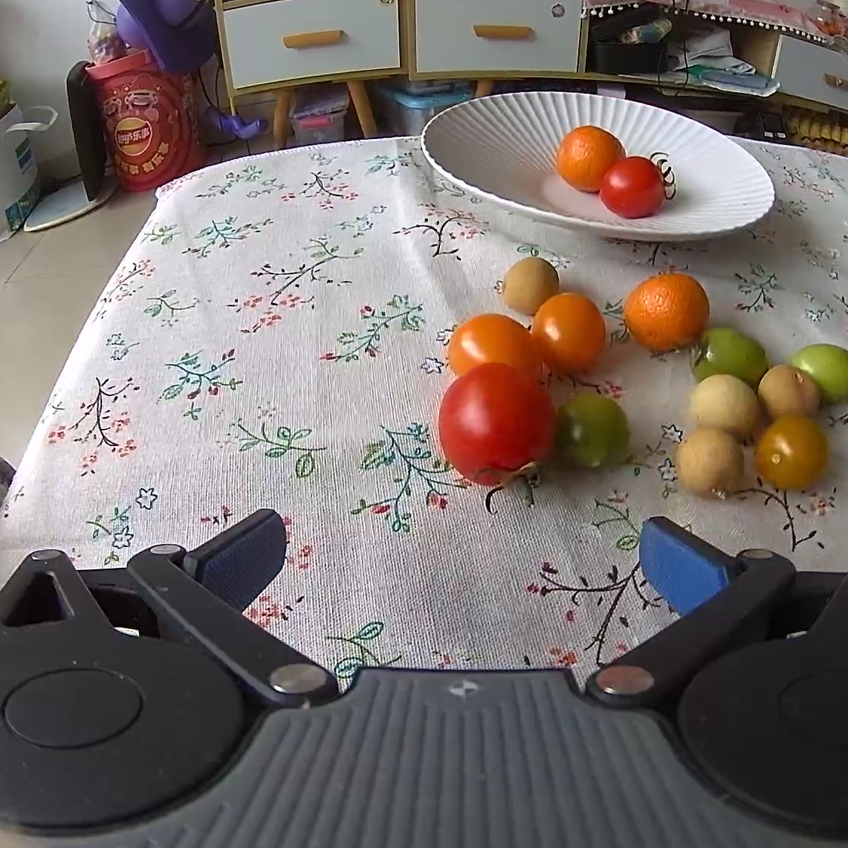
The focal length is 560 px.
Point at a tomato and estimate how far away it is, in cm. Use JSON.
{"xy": [493, 416], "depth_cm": 16.4}
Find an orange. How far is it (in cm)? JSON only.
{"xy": [667, 313], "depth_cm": 20.9}
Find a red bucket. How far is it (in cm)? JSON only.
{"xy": [151, 114], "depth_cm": 97.1}
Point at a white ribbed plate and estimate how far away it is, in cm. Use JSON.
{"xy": [493, 145], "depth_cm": 32.2}
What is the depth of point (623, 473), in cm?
18.6
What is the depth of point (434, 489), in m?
0.182
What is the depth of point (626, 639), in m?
0.144
